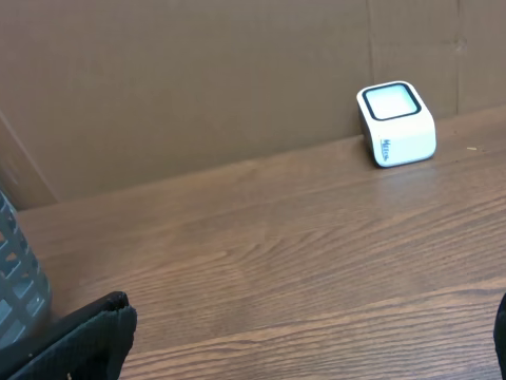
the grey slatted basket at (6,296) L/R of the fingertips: Left.
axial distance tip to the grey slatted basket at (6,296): 0.142 meters.
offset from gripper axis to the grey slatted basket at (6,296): 0.243 meters left; 0.129 meters down.
